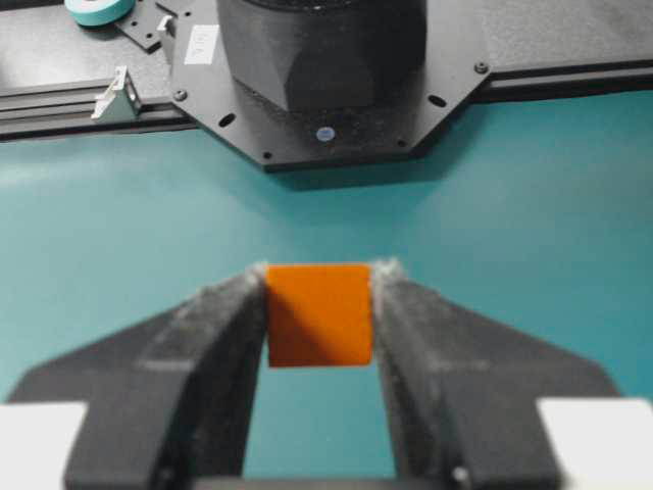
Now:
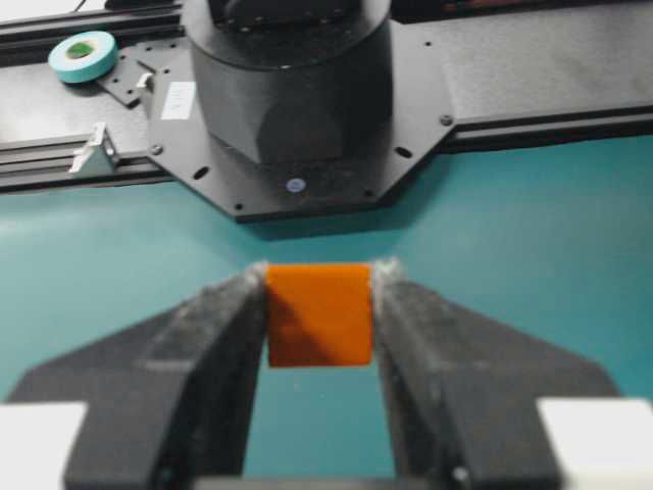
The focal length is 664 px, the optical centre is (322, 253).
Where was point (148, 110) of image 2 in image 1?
[169, 55]
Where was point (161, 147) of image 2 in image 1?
[185, 93]
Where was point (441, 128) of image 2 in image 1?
[475, 76]
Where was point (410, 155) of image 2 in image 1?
[444, 104]
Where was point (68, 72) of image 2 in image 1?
[85, 15]
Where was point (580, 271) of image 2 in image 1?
[617, 225]
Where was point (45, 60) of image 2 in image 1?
[61, 2]
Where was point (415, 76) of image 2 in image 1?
[448, 21]
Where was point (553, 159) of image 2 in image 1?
[590, 110]
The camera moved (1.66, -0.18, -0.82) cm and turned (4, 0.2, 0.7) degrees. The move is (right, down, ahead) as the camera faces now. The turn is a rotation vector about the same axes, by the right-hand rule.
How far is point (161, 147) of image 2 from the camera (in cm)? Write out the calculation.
Match in image 1: (185, 93)
Lens distortion: small
With the camera's turn undone = (185, 93) rotated by (-4, -0.2, -0.7) degrees = (183, 143)
Shift in x = 183 − 161 = 22 px
Pixels from centre = 183 − 322 = -139 px
Depth = (focal length × move right − pixels from centre × move ahead) / shift = (664 × 1.66 − (-139) × (-0.82)) / 22 = (1102.24 − 113.98) / 22 = 988.26 / 22 = 44.9 cm
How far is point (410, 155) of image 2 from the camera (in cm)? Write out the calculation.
Match in image 1: (444, 104)
Lens distortion: small
With the camera's turn undone = (444, 104) rotated by (-4, -0.2, -0.7) degrees = (438, 151)
Shift in x = 438 − 410 = 28 px
Pixels from centre = 438 − 322 = 116 px
Depth = (focal length × move right − pixels from centre × move ahead) / shift = (664 × 1.66 − 116 × (-0.82)) / 28 = (1102.24 − (-95.12)) / 28 = 1197.36 / 28 = 42.8 cm
